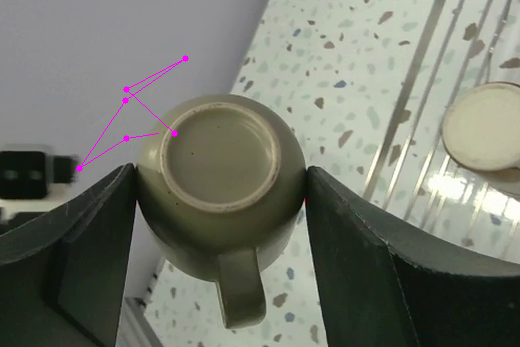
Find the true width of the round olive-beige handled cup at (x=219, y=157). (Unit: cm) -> 5.4 centimeters
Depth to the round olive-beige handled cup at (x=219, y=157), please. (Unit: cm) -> 13.4 centimeters
